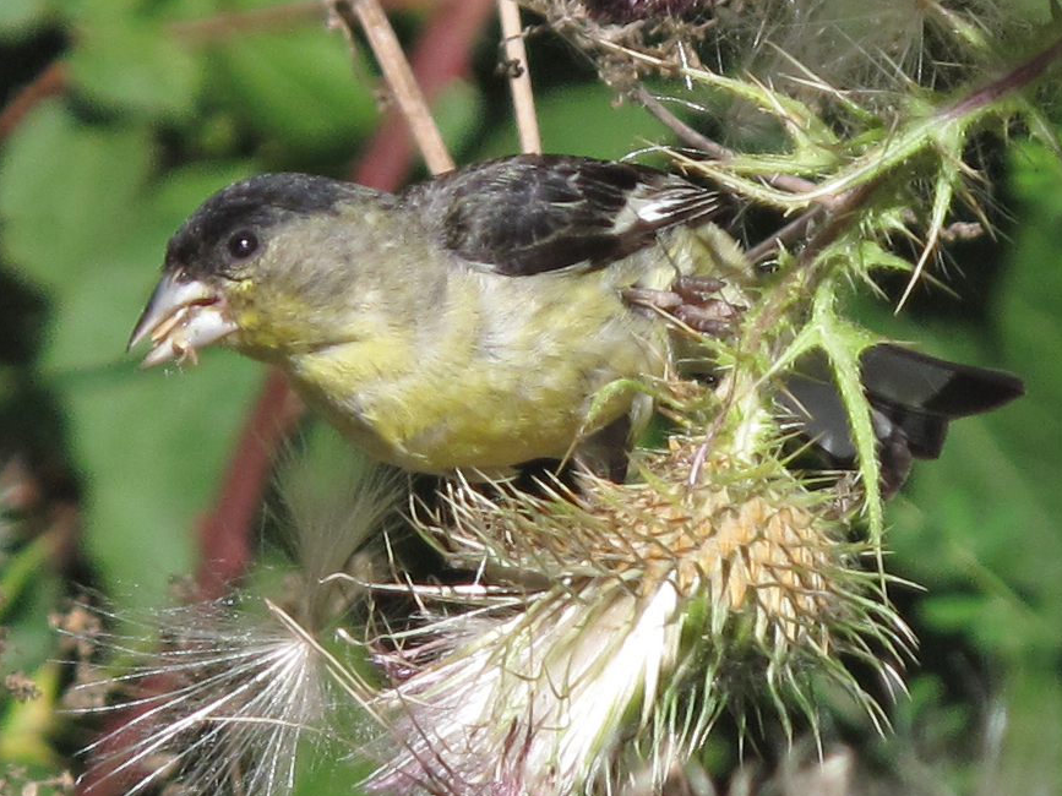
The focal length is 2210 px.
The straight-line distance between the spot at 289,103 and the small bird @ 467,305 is 57 millimeters.
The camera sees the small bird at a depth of 279 millimeters.
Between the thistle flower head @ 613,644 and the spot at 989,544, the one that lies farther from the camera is the spot at 989,544.
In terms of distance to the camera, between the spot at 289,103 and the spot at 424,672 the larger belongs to the spot at 289,103.
